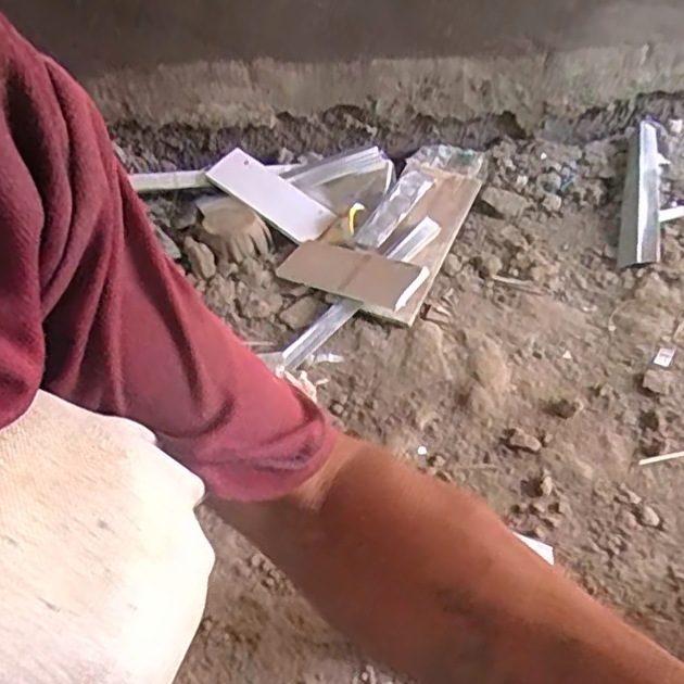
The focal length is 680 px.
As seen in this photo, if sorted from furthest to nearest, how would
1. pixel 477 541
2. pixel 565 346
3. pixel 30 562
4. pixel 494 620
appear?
pixel 565 346 > pixel 477 541 > pixel 494 620 > pixel 30 562

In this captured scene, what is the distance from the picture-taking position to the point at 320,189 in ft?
3.498

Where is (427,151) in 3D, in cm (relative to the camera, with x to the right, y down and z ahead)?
(14.4, -32.1, 115.2)

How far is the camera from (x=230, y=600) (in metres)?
0.623

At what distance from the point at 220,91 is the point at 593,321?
65.5 centimetres

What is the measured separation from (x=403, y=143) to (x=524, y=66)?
0.756 ft

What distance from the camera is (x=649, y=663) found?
21.7 centimetres

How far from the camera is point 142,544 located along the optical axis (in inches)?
7.96

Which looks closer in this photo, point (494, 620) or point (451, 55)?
point (494, 620)

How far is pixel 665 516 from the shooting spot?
27.27 inches

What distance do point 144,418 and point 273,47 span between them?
0.931 meters

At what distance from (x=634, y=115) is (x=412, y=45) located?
1.380 ft

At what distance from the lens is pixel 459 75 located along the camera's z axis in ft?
3.663

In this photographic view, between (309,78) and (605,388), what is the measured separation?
0.659m

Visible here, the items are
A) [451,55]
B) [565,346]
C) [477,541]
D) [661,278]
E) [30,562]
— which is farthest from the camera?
[451,55]

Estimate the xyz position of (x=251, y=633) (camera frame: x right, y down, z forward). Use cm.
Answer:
(-8.0, 25.6, 60.0)

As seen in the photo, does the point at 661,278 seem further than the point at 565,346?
Yes

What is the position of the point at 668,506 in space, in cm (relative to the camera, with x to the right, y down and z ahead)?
(33.4, 16.8, 70.1)

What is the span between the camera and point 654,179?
1.129m

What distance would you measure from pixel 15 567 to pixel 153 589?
45 mm

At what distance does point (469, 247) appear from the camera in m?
1.012

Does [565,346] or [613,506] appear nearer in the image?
[613,506]

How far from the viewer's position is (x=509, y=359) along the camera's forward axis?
0.841 metres
